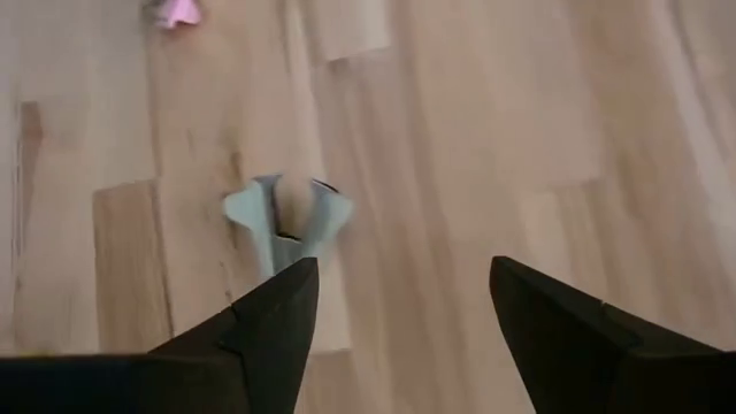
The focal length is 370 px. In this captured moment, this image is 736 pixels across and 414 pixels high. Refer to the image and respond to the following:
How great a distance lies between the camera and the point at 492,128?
0.179m

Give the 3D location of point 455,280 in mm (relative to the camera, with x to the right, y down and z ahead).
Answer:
(38, 33, 171)

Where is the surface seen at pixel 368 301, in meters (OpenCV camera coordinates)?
(-0.002, 0.045, 0.175)

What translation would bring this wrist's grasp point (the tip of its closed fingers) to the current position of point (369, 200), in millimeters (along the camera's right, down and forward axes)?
(-12, -22, 73)

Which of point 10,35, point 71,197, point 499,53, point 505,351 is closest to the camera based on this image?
point 505,351

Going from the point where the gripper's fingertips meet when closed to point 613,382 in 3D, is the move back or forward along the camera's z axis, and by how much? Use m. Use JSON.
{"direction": "back", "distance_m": 0.050}

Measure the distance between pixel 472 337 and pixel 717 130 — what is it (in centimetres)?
14.4

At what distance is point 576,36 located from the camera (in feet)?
0.591

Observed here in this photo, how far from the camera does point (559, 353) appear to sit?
0.240 ft

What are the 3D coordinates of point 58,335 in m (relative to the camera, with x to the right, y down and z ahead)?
(-0.169, 0.068, 0.195)

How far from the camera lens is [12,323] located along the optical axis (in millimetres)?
200

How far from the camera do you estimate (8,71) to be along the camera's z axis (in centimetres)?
22.7

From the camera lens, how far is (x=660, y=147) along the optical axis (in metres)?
0.167

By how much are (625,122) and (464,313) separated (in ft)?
0.381

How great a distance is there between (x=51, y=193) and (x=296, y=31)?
6.62 inches

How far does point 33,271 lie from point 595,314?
0.268 m

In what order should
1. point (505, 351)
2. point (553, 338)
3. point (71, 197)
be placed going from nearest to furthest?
1. point (553, 338)
2. point (505, 351)
3. point (71, 197)

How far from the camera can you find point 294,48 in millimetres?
202

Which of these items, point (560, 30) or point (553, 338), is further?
point (560, 30)

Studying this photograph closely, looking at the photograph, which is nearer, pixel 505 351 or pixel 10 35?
pixel 505 351

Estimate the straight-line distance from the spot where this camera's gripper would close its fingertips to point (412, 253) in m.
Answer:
0.067

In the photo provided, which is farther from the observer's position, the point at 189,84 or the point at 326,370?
the point at 189,84

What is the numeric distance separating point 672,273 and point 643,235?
0.063 feet

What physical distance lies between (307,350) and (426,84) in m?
0.143

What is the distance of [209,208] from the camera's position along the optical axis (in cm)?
19.4

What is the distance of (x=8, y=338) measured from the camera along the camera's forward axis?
7.84 inches

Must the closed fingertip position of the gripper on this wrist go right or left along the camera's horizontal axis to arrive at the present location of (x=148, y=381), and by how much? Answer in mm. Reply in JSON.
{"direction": "left", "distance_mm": 34}
